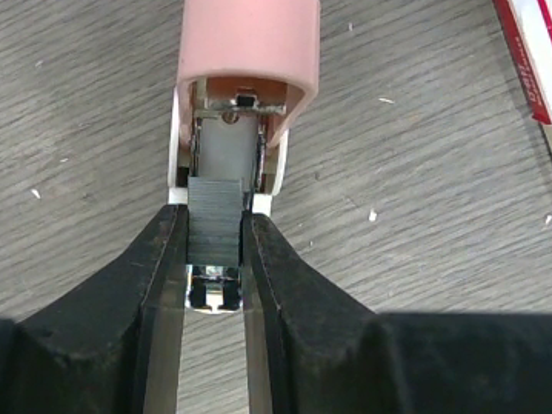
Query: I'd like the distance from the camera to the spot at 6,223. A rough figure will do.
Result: 168 mm
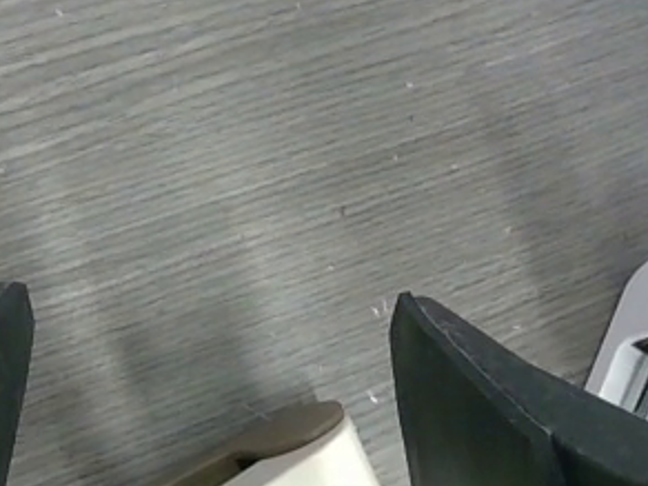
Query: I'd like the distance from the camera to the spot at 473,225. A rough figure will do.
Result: 248 mm
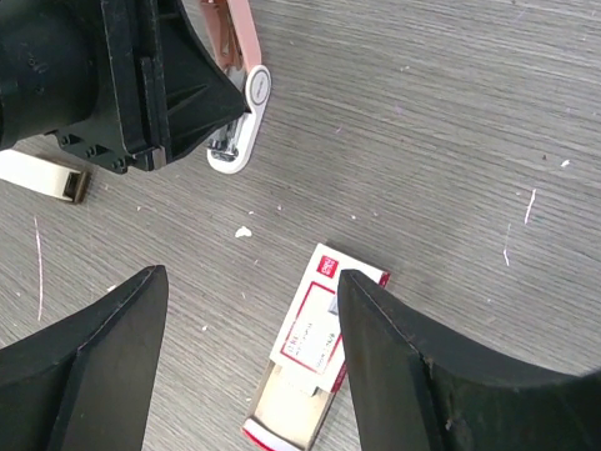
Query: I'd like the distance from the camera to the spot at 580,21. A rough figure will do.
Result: 244 mm
